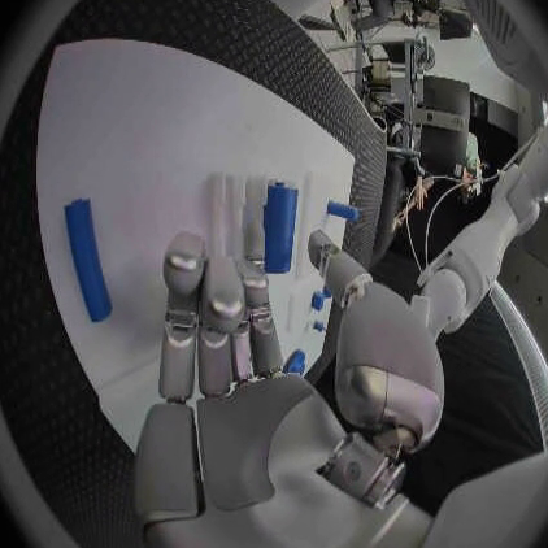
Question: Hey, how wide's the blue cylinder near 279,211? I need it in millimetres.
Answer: Looks like 25 millimetres.

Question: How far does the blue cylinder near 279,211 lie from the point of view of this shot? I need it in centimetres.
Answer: Roughly 13.4 centimetres.

